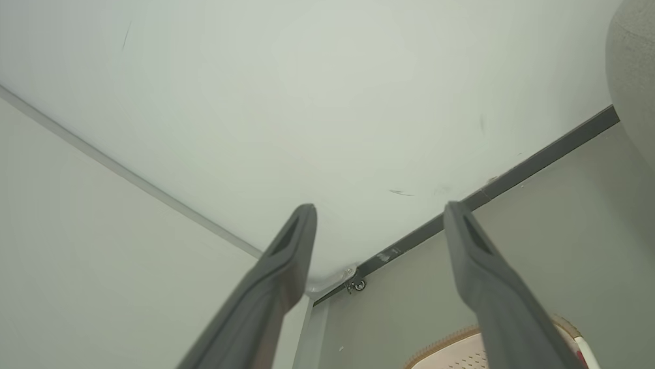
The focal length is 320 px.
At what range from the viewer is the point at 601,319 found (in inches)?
17.22

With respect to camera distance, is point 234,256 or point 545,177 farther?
point 234,256

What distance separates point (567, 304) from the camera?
1.623 feet

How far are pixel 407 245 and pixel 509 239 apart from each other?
0.305 metres

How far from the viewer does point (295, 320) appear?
0.984m

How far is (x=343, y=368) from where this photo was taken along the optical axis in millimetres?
864

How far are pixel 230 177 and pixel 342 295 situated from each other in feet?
1.655

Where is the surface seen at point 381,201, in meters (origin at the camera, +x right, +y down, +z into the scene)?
(0.145, 0.043, 0.858)

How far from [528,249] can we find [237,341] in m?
0.717

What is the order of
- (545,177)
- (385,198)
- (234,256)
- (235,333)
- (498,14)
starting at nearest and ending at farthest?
(235,333), (498,14), (545,177), (385,198), (234,256)

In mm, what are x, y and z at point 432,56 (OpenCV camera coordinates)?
(205, -248, 645)

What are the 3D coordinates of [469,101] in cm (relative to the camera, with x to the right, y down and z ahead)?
(29.6, -17.4, 67.5)

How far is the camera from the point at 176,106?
0.828m

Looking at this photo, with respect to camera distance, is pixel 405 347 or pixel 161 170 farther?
pixel 161 170

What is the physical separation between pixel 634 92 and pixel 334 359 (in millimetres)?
916

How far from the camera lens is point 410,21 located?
62.1 centimetres

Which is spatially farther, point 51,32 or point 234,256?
point 234,256

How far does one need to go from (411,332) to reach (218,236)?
651 millimetres

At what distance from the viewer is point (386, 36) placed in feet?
2.117

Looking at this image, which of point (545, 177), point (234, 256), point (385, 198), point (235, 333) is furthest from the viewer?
point (234, 256)

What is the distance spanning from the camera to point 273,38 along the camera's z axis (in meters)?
0.694

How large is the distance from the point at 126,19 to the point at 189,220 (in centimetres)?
52.8

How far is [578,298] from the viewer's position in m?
0.486
